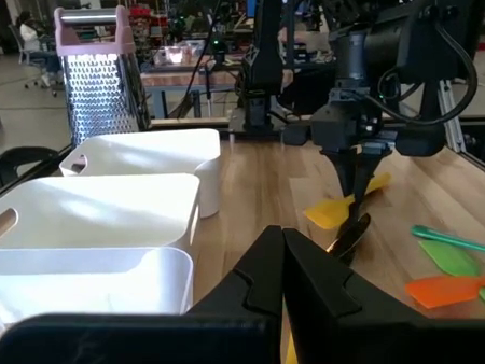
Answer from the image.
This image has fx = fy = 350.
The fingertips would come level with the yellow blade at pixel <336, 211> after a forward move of 0.302 m.
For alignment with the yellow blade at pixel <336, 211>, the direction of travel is right.
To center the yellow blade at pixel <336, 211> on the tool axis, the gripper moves 0.099 m to the right and 0.120 m down.
